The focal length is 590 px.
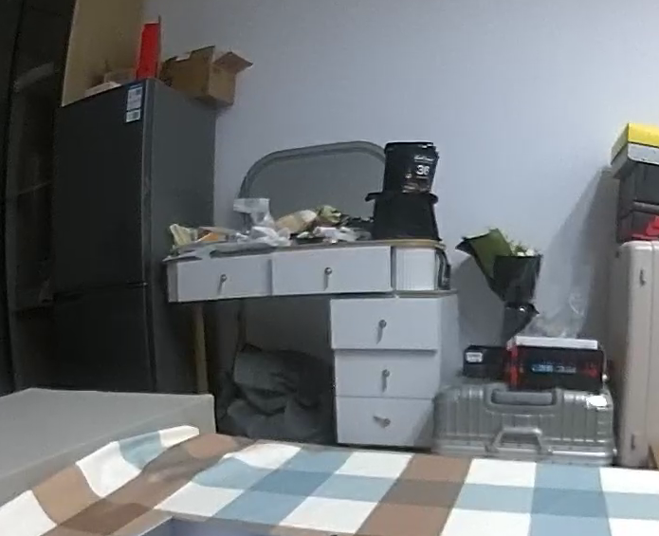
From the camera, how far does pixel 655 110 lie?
6.221 feet

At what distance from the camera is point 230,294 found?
1.941 metres

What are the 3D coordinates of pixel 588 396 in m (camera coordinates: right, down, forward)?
(0.641, 0.299, 1.325)

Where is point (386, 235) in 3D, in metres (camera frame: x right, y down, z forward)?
(0.175, -0.103, 1.840)

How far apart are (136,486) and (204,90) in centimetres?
210.4

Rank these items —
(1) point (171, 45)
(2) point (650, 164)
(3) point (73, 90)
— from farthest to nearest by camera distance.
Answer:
(1) point (171, 45) > (3) point (73, 90) > (2) point (650, 164)

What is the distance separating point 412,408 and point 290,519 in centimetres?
135.5

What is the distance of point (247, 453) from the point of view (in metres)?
0.595

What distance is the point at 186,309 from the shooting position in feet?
7.189

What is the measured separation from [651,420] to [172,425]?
4.429 ft

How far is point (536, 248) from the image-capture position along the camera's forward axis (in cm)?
204.5

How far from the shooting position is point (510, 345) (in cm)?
147.2

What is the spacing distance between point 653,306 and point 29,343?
8.004 feet

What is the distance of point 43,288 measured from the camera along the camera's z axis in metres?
2.363

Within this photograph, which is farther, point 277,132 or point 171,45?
point 171,45

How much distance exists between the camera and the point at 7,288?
2.434m

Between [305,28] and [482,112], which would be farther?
[305,28]

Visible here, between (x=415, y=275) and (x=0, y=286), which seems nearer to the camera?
(x=415, y=275)

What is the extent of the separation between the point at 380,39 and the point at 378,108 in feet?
1.024

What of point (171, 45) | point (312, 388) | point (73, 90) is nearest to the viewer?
point (312, 388)

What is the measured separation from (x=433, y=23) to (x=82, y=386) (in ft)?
6.492

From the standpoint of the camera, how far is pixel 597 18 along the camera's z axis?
1.977 meters

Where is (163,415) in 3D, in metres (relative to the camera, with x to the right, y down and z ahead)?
(-0.195, 0.160, 0.643)
